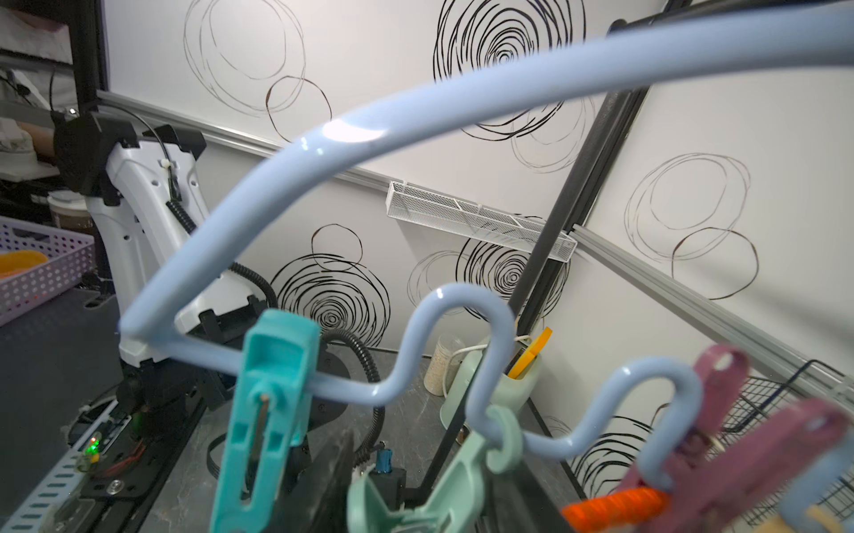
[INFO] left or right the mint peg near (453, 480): Right
